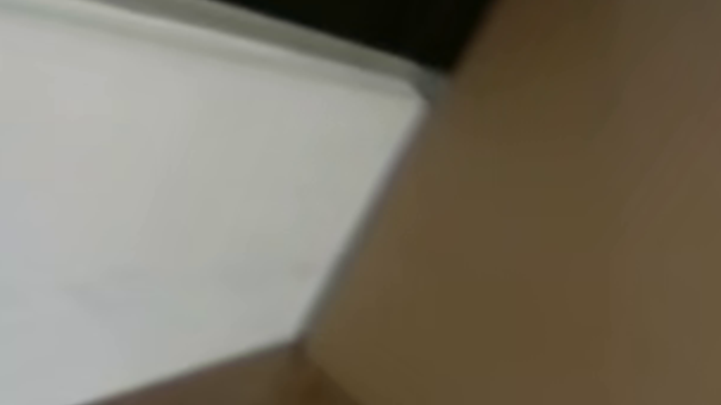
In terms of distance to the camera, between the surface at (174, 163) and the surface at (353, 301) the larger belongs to the surface at (353, 301).
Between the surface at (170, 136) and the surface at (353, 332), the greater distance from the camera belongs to the surface at (353, 332).
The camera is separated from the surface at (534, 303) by 875 mm.
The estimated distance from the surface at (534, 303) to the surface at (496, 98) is 233 mm.
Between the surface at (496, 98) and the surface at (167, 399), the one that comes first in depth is the surface at (167, 399).
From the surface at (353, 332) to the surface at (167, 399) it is 282 mm.
